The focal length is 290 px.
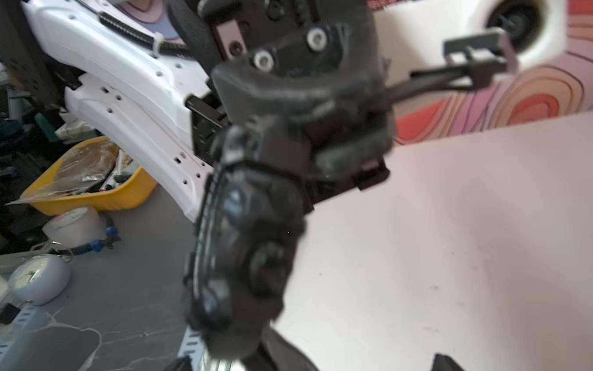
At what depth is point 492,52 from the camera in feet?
0.425

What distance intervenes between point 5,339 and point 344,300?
24.12 inches

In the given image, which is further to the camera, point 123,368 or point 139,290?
point 139,290

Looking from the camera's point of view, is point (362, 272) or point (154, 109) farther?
point (362, 272)

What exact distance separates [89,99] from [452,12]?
36.2 centimetres

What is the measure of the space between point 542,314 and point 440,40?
35.6 cm

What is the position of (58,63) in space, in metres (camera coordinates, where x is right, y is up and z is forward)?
(-0.237, 0.112, 0.319)

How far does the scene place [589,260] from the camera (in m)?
0.349

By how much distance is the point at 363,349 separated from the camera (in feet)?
1.165

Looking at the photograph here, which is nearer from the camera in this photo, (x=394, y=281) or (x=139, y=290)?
(x=394, y=281)

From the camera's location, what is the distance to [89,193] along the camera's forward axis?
2.371ft

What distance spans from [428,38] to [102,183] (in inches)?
31.81

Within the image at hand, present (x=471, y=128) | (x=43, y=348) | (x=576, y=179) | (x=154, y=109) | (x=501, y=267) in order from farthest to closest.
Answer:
(x=471, y=128)
(x=43, y=348)
(x=576, y=179)
(x=501, y=267)
(x=154, y=109)

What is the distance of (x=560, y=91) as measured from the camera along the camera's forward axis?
589 mm

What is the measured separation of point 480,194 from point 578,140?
218 millimetres

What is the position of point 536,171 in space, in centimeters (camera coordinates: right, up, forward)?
(41.1, 2.2, 47.6)

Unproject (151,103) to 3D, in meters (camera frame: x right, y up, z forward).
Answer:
(-0.135, 0.071, 0.290)

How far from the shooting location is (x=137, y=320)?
49.2 cm

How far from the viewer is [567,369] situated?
0.913 feet

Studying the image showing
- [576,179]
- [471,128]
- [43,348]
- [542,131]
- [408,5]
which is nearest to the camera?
[408,5]

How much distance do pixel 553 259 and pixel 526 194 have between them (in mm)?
119

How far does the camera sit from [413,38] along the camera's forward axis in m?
0.141

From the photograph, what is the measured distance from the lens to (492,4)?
4.97 inches
